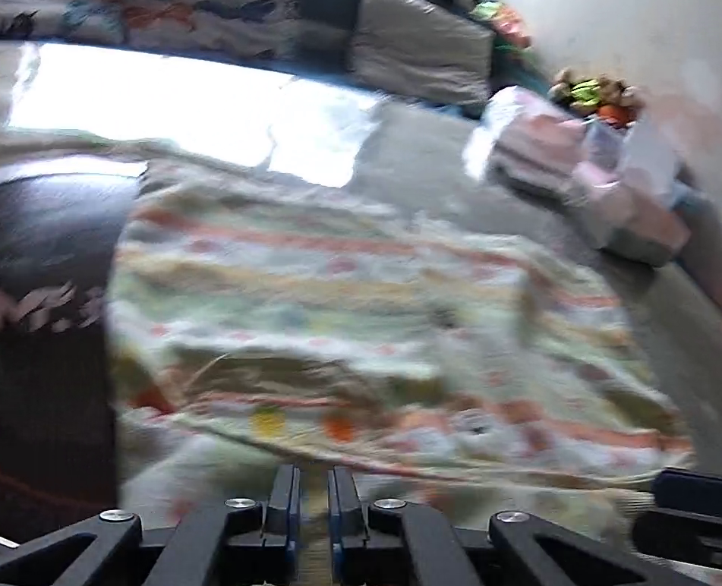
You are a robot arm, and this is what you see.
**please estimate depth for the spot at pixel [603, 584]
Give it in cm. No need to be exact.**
7 cm.

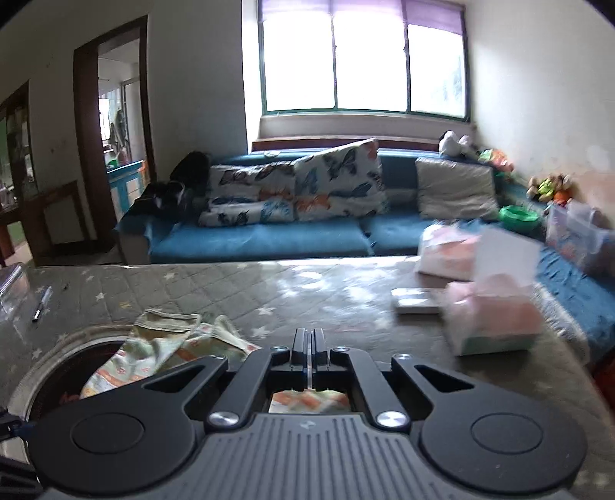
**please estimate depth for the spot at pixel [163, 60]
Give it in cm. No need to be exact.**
151 cm.

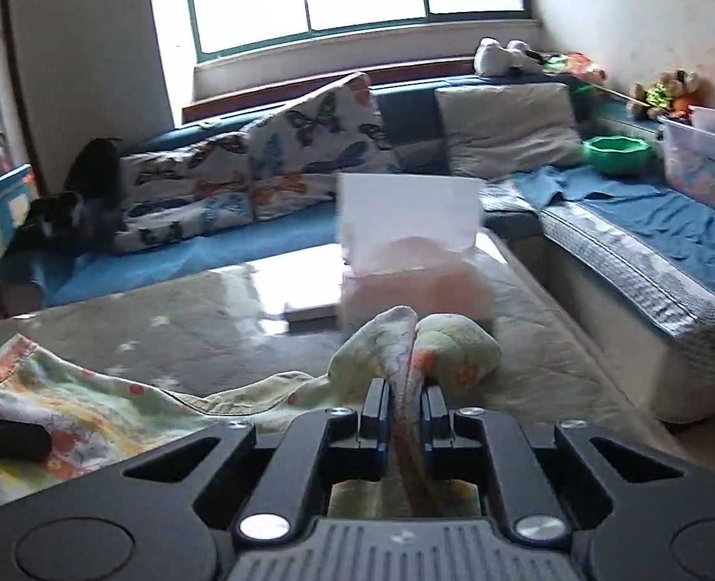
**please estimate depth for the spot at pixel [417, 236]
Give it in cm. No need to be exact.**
37 cm.

